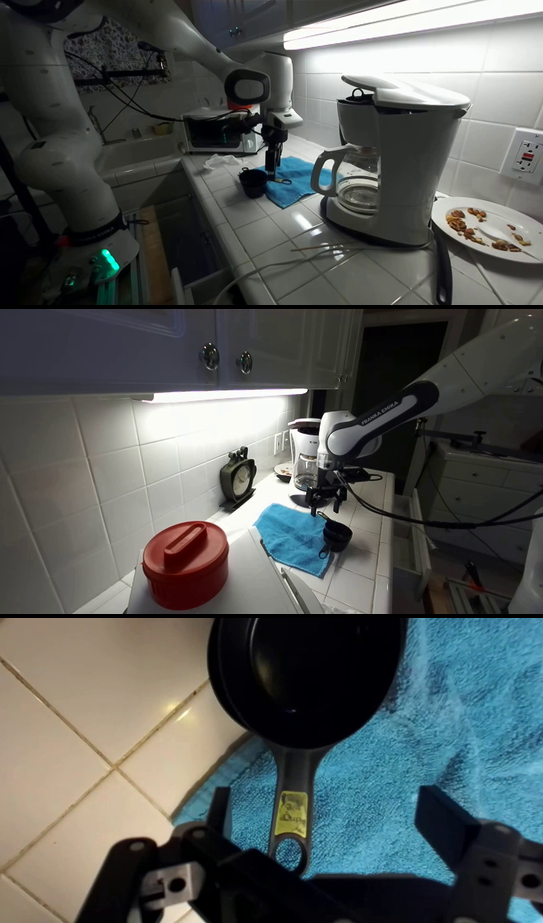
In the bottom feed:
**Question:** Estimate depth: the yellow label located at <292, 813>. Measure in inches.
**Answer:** 7.7 in

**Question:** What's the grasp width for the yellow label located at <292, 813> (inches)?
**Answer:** 0.7 in

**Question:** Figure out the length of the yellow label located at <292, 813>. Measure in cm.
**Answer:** 2.4 cm

